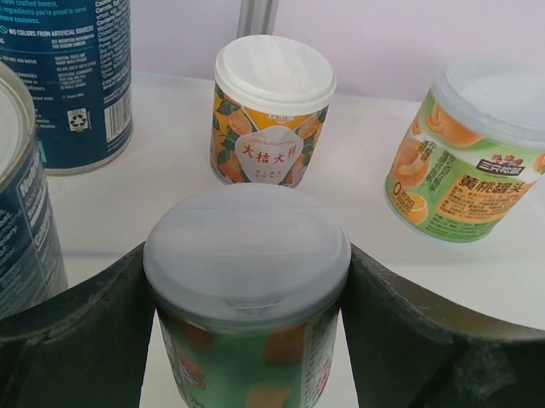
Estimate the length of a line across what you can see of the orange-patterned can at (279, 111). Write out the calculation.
Actual size ≈ 6.1 cm
Endpoints: (214, 107), (325, 114)
Apparent size = √((325 - 214)² + (114 - 107)²) = 111 px
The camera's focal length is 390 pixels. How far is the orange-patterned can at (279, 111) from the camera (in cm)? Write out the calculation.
Distance from the camera = focal length × actual size / apparent size = 390 × 6.1 / 111 = 21.4 cm
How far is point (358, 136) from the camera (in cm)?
29.3
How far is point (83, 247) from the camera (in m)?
0.198
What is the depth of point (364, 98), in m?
0.328
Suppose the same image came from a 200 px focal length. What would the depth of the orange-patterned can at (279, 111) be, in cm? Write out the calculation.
Distance from the camera = focal length × actual size / apparent size = 200 × 6.1 / 111 = 11.0 cm
